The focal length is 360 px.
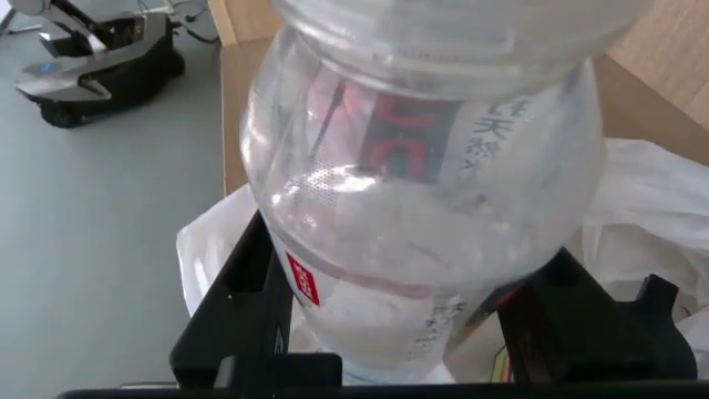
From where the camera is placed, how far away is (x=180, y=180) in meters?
1.339

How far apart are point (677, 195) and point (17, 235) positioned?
1715 mm

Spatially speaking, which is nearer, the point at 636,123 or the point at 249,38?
the point at 636,123

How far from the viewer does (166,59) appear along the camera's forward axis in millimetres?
1634

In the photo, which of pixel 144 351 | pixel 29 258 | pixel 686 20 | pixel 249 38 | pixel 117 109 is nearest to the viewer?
pixel 686 20

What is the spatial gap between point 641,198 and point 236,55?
1.587 ft

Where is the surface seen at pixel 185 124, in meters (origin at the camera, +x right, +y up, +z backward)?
(-0.713, 0.309, -1.538)

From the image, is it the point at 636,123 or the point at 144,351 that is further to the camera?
the point at 144,351

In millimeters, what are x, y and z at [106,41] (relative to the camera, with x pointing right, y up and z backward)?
(-1085, 685, -1585)

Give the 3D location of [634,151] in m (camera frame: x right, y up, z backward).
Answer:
(0.158, 0.026, -0.204)

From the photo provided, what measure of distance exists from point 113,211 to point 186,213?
0.283 m

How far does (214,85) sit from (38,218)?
869 mm

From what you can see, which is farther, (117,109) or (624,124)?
(117,109)

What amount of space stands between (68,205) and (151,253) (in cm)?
45.2

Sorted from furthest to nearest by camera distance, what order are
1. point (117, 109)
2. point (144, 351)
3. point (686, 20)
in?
1. point (117, 109)
2. point (144, 351)
3. point (686, 20)

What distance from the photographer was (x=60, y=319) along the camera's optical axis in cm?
105.4

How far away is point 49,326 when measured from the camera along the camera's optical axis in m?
1.045

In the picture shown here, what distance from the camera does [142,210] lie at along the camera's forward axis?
127.0 cm

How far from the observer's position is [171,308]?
3.386 ft

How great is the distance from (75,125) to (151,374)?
1.213m

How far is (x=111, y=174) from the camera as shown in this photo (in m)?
1.390

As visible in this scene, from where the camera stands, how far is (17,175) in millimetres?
1437

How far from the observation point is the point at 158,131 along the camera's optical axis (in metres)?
1.523
